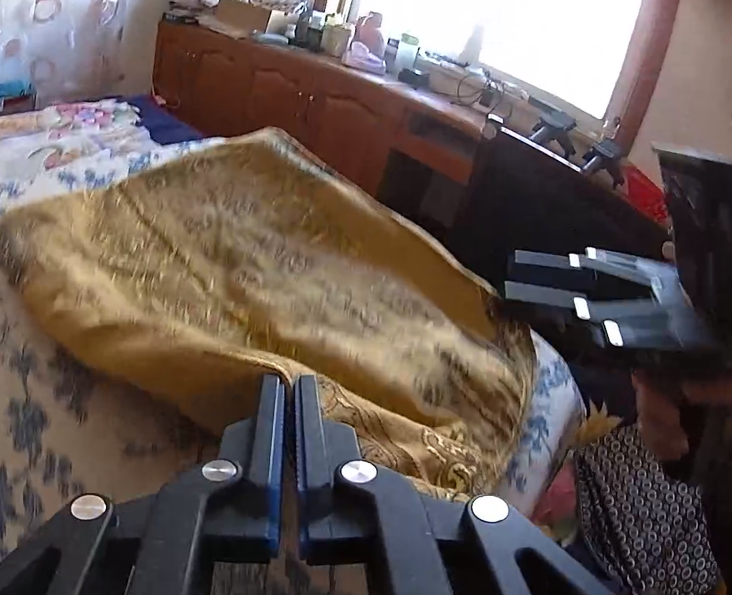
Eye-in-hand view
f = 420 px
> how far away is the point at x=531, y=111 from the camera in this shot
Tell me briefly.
1.353 m.
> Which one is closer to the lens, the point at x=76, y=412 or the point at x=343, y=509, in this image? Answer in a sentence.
The point at x=343, y=509 sits closer.
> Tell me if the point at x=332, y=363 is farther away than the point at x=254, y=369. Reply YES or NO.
YES
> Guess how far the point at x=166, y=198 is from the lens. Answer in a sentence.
It's roughly 0.298 m from the lens.
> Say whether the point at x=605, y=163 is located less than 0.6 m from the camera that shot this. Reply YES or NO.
NO
